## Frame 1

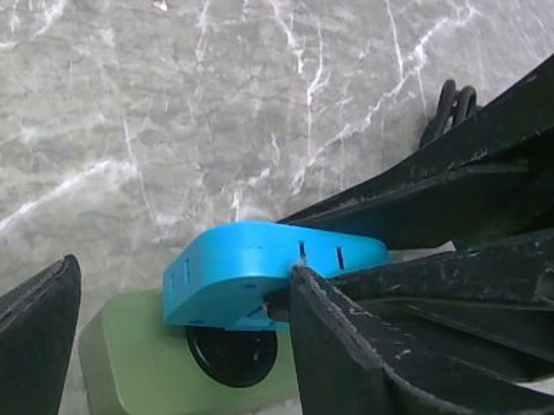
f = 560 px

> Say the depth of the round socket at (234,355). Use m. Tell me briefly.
Somewhere near 0.198 m.
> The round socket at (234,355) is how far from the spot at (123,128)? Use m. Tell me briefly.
My estimate is 0.120 m.
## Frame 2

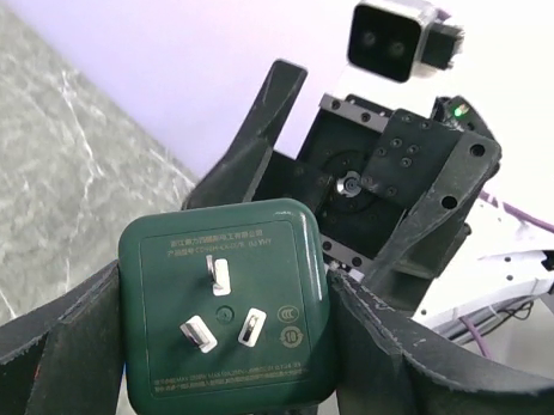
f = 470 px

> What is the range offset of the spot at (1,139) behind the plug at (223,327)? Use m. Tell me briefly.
Around 0.405 m, I think.
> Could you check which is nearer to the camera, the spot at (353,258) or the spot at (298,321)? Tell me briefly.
Should be the spot at (298,321).
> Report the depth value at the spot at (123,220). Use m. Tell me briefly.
It's roughly 0.582 m from the lens.
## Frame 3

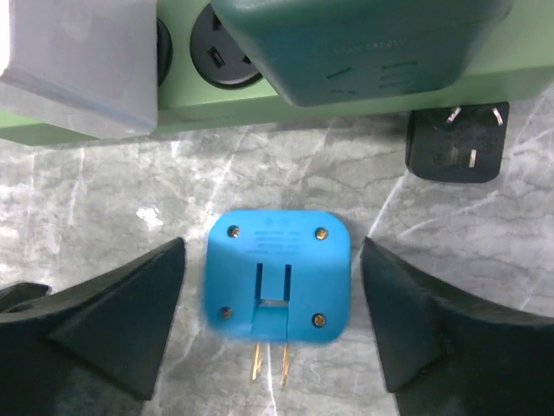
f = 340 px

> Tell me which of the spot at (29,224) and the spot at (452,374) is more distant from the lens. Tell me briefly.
The more distant is the spot at (29,224).
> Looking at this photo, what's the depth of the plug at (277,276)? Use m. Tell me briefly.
Approximately 0.153 m.
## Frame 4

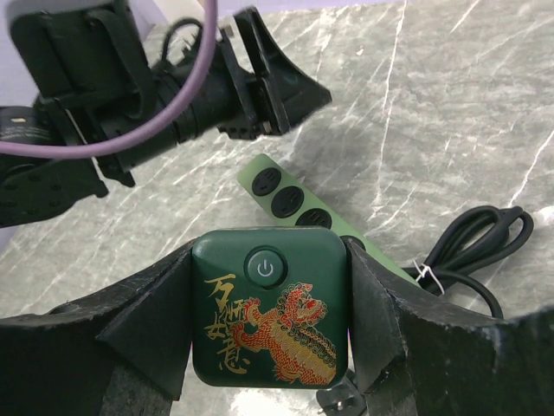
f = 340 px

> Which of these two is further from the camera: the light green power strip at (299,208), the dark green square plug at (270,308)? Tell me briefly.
The farther one is the light green power strip.
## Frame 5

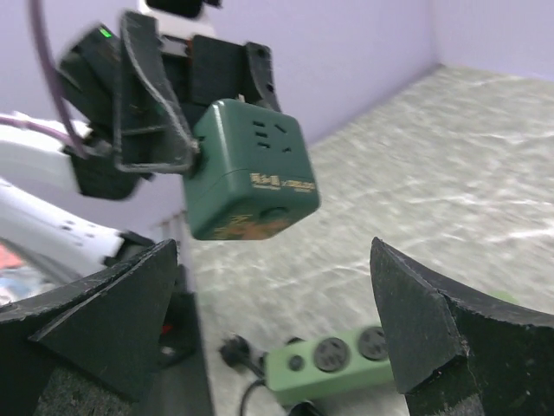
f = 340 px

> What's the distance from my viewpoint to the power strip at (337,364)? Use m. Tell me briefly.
Looks like 0.319 m.
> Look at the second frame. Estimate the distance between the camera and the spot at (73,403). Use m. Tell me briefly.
About 0.092 m from the camera.
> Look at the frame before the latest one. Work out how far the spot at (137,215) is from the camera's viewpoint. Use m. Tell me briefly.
The camera is 0.486 m from the spot at (137,215).
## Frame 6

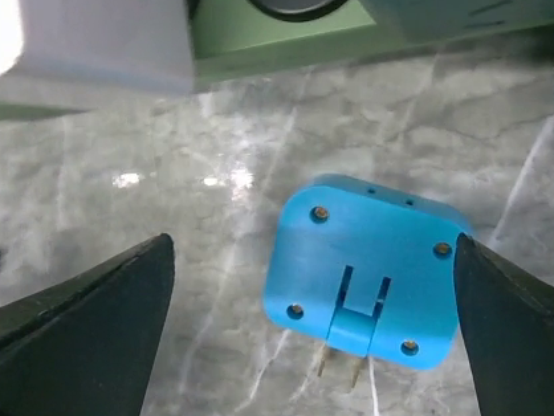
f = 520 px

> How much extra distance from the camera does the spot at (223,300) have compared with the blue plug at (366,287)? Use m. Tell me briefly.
Around 0.036 m deeper.
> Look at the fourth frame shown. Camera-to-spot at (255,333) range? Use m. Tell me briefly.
Estimated at 0.116 m.
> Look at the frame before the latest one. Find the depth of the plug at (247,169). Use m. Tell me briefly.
Looks like 0.156 m.
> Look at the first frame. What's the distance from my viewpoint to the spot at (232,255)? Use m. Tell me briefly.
The camera is 0.149 m from the spot at (232,255).
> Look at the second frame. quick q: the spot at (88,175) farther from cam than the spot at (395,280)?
yes
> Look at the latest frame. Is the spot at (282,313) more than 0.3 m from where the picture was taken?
no
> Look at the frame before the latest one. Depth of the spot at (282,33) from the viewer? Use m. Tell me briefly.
0.688 m, roughly.
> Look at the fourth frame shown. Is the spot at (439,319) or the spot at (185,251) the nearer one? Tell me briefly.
the spot at (439,319)
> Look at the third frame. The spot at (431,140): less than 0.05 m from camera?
no
